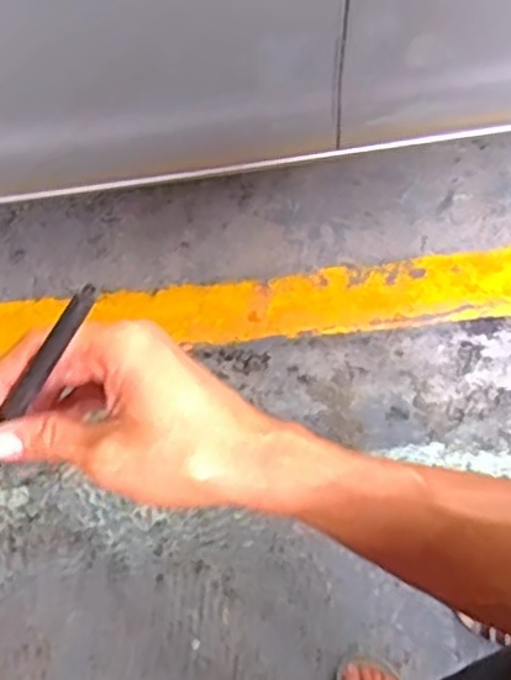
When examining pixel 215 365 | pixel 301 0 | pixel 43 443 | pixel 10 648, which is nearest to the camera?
pixel 43 443

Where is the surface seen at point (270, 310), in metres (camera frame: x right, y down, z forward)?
(0.036, -0.072, 1.772)

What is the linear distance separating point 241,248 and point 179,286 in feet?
0.60

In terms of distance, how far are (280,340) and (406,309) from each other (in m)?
0.32

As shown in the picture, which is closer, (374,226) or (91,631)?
(91,631)

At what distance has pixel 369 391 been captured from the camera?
168.9cm

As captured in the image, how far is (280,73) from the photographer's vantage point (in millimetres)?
1370

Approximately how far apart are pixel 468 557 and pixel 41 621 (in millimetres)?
1301

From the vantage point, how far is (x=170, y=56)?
4.423 ft

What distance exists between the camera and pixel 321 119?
1.46 metres

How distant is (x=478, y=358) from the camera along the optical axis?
1728mm

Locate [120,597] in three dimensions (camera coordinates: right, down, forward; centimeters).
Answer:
(-25.9, 49.0, 158.8)

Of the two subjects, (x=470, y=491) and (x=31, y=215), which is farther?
(x=31, y=215)

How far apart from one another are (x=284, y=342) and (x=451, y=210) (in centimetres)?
57.9

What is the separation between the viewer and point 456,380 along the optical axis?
170.3 cm

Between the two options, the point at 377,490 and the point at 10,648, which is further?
the point at 10,648

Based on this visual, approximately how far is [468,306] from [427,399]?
264mm

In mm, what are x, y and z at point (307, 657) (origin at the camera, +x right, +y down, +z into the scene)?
(102, 590, 1556)

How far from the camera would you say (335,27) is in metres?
1.24

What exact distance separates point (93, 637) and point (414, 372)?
82.6 centimetres

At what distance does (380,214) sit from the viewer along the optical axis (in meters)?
1.91

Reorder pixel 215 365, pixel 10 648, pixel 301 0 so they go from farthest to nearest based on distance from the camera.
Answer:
1. pixel 215 365
2. pixel 10 648
3. pixel 301 0

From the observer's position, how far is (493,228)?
1.90 metres
